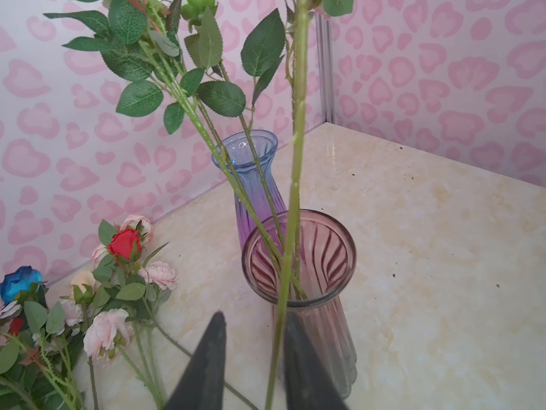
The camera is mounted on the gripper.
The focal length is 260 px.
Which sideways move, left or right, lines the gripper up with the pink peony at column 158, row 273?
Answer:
left
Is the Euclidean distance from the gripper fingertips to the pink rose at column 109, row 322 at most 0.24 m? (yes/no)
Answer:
no
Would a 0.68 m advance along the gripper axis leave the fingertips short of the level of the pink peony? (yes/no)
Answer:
no
